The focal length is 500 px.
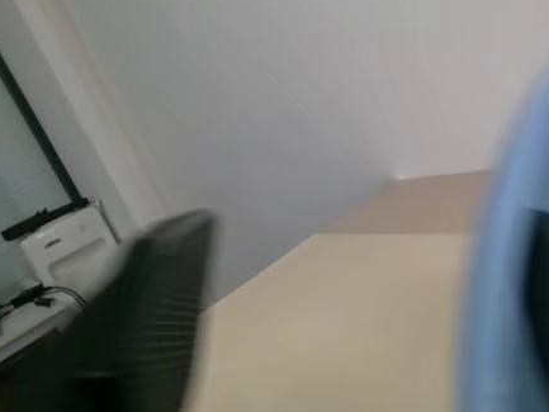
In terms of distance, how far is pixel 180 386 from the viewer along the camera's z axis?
8.2 cm

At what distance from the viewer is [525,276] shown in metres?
0.079

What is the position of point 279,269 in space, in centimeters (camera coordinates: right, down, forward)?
(0.8, 8.6, 69.1)

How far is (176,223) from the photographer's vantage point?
0.089m

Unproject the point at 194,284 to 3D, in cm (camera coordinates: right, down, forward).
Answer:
(-1.4, 1.4, 8.8)

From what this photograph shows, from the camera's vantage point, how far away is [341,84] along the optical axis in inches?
32.19

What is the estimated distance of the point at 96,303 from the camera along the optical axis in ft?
0.224

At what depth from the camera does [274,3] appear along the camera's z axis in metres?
0.828

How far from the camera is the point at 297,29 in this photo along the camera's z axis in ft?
2.697

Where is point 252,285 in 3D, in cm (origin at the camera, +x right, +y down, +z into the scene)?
(-2.8, 10.7, 68.3)

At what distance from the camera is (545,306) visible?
0.248ft

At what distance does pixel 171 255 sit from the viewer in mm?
79
